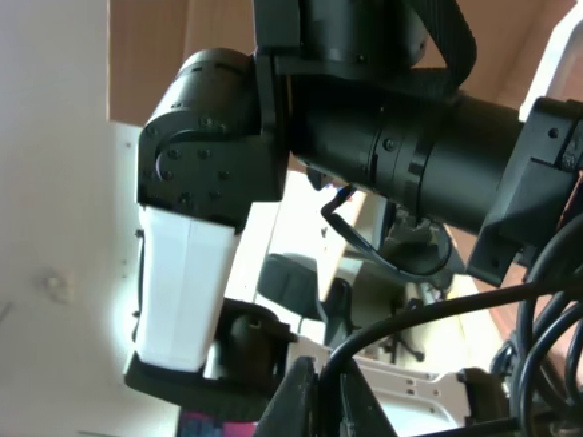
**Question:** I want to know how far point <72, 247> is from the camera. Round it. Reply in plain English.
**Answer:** Relative to the camera, point <72, 247> sits at a depth of 3.0 m.

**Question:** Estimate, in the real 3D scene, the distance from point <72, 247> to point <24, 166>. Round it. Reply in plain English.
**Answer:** The segment joining point <72, 247> and point <24, 166> has a length of 0.6 m.

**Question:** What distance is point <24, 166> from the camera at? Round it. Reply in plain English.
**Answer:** The scene depth at point <24, 166> is 2.7 m.

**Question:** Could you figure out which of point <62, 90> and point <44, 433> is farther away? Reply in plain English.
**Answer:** Of point <62, 90> and point <44, 433>, the more remote from the camera is point <44, 433>.

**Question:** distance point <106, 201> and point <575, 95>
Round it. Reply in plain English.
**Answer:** The estimated distance from point <575, 95> to point <106, 201> is 2.7 m.

